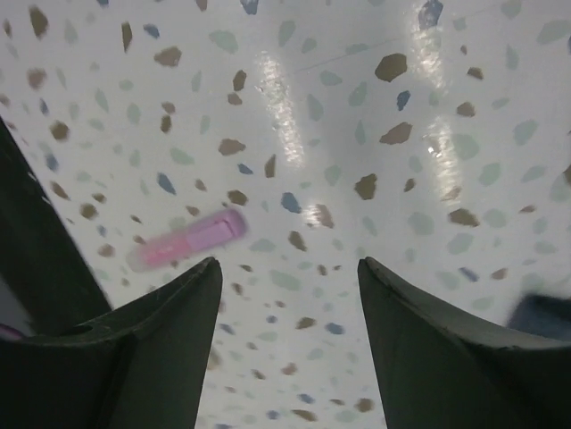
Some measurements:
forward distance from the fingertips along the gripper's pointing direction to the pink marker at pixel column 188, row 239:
8 cm
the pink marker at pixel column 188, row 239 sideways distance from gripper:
8 cm to the left
